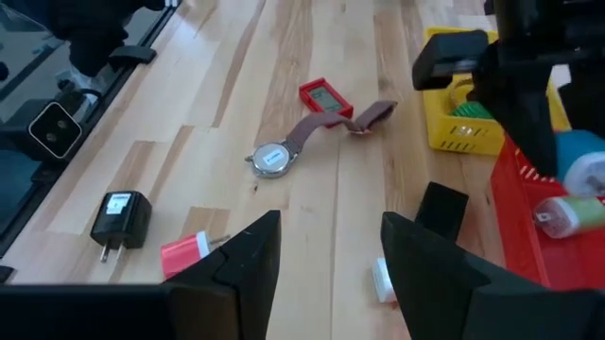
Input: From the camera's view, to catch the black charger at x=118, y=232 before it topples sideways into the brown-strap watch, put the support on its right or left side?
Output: right
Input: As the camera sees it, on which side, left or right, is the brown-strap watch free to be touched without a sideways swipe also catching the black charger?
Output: right
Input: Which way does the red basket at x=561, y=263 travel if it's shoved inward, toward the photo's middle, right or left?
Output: left
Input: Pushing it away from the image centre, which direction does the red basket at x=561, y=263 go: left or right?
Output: right
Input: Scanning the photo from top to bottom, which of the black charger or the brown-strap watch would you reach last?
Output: the black charger
